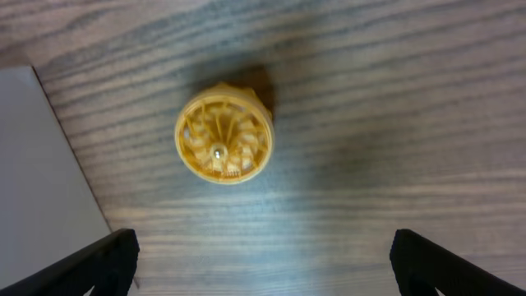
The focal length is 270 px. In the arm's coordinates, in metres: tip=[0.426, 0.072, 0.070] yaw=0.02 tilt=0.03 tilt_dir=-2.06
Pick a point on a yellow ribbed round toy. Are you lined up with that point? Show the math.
Yellow ribbed round toy: pixel (223, 136)
Going straight down, the gripper lands at: (262, 170)
Error right in the image ≈ -0.018 m
Error up in the image ≈ 0.020 m
Image right, in the arm's axes = (cos(yaw), sin(yaw)) = (cos(0.02), sin(0.02)) = (1.000, 0.020)
Image up, in the arm's axes = (-sin(yaw), cos(yaw)) = (-0.020, 1.000)
Move = error right × image right + error up × image up = -0.018 × (1.000, 0.020) + 0.020 × (-0.020, 1.000) = (-0.018, 0.020) m
New position = tip + move = (0.426, 0.072) + (-0.018, 0.020) = (0.408, 0.092) m
Distance to move = √((-0.018)² + 0.020²) = 0.027 m
Lined up (within 0.02 m)? 0.027 ≥ 0.02, so no
